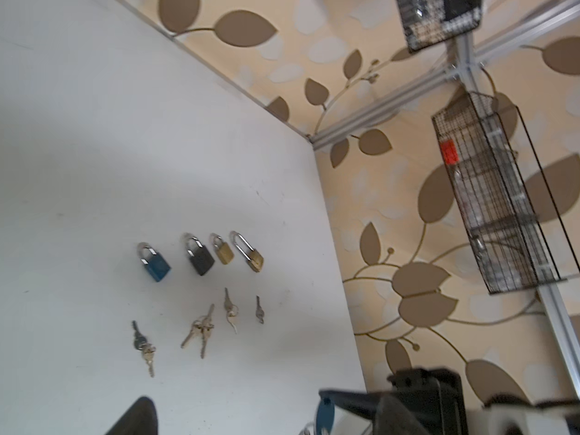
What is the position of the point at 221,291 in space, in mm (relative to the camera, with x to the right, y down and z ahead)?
(-100, 101, 436)

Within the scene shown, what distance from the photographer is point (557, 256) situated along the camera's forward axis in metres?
0.653

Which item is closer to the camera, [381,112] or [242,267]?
[242,267]

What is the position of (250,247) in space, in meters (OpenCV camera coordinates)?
(-0.068, 0.049, 0.516)

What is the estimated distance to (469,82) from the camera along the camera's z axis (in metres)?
0.777

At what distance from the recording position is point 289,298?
1.911 ft

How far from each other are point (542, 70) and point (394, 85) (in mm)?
299

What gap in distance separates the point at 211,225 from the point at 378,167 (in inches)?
22.68

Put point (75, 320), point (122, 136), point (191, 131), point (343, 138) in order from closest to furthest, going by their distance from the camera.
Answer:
point (75, 320) < point (122, 136) < point (191, 131) < point (343, 138)

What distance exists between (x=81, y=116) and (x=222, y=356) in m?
0.322

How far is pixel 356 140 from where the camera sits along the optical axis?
3.065ft

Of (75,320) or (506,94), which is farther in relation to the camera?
(506,94)

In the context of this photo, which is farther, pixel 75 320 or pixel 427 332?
pixel 427 332

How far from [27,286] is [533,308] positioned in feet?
2.814

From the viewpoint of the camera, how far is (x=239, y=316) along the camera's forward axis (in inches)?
17.81

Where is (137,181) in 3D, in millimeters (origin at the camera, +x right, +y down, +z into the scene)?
(-190, -41, 373)

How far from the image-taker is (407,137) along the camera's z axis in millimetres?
860

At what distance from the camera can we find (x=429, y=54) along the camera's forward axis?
0.761 metres

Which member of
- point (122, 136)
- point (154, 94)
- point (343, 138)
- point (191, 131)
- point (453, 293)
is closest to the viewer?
point (122, 136)

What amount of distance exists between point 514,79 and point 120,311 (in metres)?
0.898

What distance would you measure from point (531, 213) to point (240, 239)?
0.600 m

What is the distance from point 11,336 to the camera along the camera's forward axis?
0.226 metres

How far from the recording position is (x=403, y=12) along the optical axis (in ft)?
1.356
